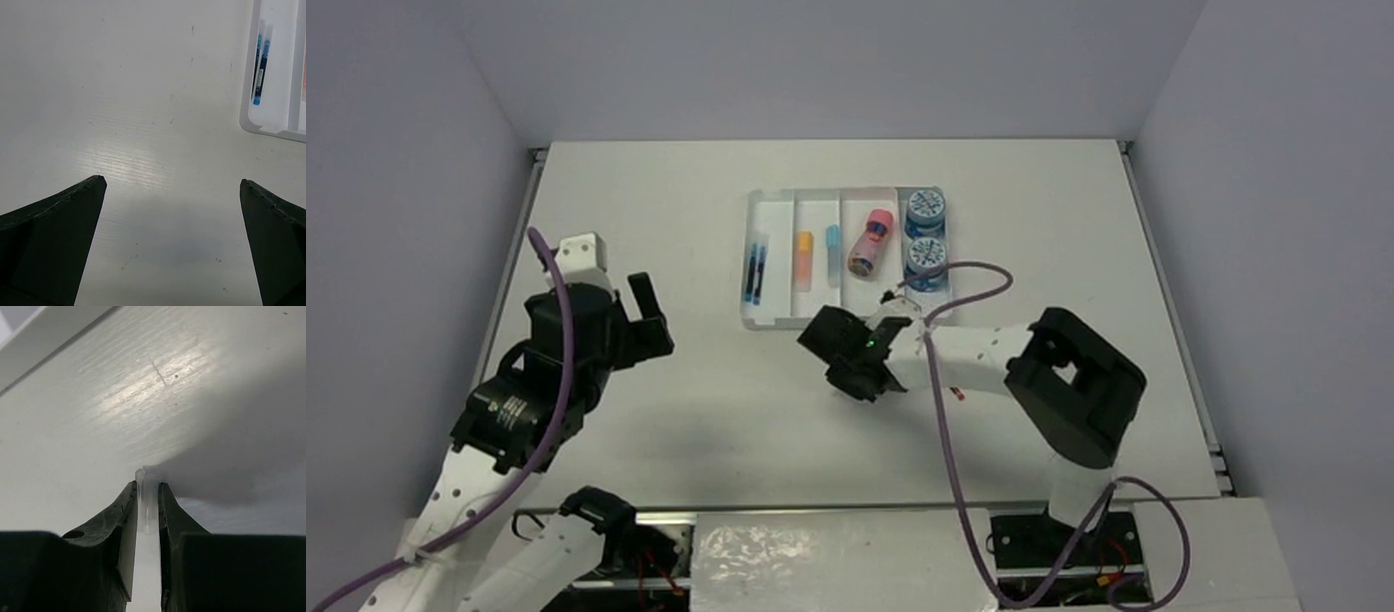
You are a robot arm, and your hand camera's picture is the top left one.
> quick check: the blue pens @ (262, 61) left or right of the tool tip
right
> How much further along its pointing direction must the tool tip go to reach the level of the blue pens @ (262, 61)?
29.2cm
